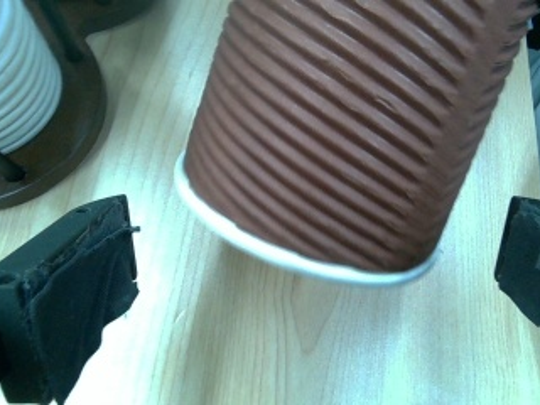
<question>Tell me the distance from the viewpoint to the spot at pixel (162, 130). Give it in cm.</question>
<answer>18.4</answer>
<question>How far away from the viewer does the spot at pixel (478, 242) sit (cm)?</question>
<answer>18.8</answer>
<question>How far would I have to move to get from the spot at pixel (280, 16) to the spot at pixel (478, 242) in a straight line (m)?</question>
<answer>0.166</answer>
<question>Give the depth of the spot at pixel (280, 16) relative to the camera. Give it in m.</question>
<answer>0.074</answer>
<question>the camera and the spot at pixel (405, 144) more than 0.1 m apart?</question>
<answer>no</answer>
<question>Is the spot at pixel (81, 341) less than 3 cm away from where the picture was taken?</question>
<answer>no</answer>
